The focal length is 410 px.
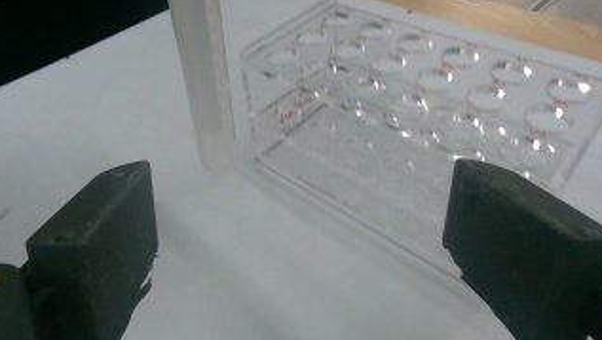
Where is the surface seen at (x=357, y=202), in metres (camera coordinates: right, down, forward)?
(0.030, 0.018, 0.225)

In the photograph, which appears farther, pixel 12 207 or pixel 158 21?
pixel 158 21

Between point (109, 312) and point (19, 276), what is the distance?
0.055 feet

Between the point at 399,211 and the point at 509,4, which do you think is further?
the point at 509,4

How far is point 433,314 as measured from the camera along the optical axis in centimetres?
18.7

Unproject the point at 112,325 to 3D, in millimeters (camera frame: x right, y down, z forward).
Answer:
(-35, 29, 74)

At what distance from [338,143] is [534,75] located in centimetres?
9.0

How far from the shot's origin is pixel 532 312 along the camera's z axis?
0.079 meters

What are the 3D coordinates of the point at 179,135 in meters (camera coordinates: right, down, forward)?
(-0.085, -0.024, 0.283)

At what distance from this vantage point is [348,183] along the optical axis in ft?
0.722

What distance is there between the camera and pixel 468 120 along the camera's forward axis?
0.565ft

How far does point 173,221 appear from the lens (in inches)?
9.02

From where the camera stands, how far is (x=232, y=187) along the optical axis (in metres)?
0.246

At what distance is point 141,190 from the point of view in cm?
9.0

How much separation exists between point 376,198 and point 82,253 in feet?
0.545

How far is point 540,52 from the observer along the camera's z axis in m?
0.335

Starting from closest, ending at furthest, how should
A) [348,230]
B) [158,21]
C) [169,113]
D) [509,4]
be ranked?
1. [348,230]
2. [169,113]
3. [158,21]
4. [509,4]

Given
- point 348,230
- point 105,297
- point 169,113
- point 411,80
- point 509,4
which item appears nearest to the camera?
point 105,297

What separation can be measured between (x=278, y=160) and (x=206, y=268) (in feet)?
0.265

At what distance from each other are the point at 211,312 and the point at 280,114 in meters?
0.108

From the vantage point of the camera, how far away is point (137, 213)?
87 millimetres

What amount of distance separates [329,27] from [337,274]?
0.431ft

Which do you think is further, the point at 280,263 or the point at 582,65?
the point at 582,65
